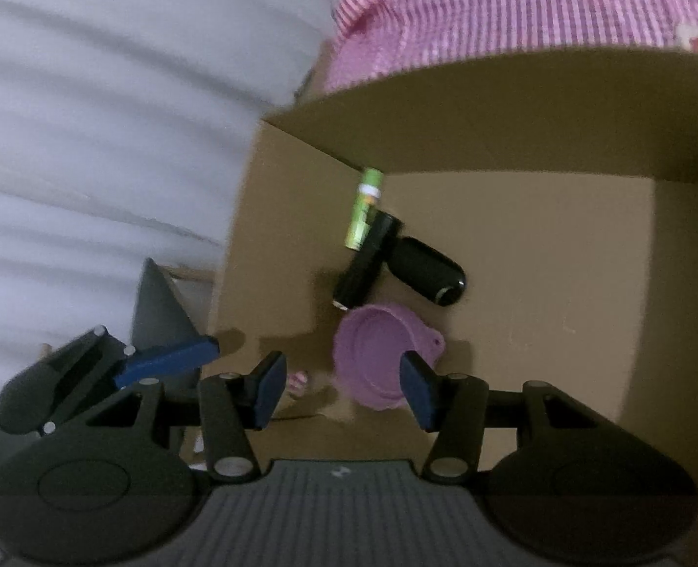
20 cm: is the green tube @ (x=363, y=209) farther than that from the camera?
Yes

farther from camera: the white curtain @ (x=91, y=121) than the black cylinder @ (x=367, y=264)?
Yes

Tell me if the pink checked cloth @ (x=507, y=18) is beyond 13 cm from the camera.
Yes

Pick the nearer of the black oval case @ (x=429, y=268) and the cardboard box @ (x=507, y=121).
Pretty sure it's the cardboard box.

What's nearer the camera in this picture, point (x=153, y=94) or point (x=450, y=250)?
Point (x=450, y=250) is closer.

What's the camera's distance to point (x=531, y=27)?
I'd estimate 22.6 cm.

